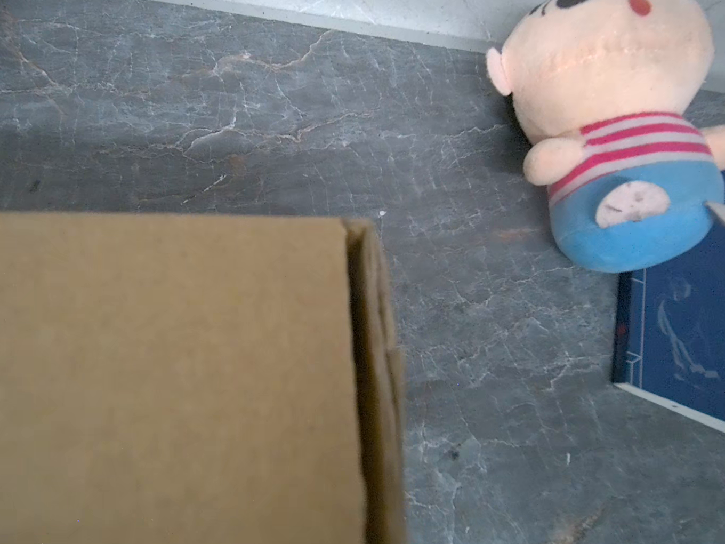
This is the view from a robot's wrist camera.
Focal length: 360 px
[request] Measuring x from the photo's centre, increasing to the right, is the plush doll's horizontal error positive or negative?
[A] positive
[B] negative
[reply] A
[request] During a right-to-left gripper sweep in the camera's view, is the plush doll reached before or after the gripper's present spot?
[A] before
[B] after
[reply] A
